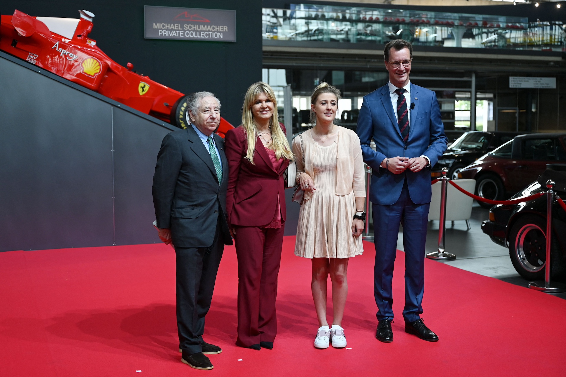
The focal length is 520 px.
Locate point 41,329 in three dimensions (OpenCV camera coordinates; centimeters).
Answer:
(-166, 97, 355)

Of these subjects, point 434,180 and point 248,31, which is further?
point 248,31

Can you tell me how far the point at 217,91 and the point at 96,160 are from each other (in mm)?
2910

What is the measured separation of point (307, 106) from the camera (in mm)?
21234

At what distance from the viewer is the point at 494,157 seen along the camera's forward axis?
10047 millimetres

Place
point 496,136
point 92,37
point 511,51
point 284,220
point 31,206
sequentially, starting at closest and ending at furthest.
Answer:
point 284,220 → point 31,206 → point 92,37 → point 496,136 → point 511,51

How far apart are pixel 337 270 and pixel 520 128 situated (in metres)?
24.4

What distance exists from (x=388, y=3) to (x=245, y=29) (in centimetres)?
1535

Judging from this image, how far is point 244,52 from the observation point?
28.7 feet

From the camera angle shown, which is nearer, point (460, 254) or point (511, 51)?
point (460, 254)

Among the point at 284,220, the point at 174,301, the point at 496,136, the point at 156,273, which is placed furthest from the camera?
the point at 496,136

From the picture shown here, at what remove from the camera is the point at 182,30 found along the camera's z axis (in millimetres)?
8375

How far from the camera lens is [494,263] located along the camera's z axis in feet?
19.0

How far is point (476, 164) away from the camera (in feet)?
34.2

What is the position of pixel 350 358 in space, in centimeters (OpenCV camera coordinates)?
(40, 101, 308)

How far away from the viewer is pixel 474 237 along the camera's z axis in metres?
7.42

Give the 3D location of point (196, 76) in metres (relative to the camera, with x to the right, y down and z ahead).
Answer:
(-1.43, -1.85, 8.61)

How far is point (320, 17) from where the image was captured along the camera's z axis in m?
18.5

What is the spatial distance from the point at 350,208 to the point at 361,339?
873 mm

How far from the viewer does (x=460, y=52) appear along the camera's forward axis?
2042 centimetres

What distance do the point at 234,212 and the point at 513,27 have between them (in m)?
21.3

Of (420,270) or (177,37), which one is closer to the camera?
(420,270)

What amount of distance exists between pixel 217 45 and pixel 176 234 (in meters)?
6.26
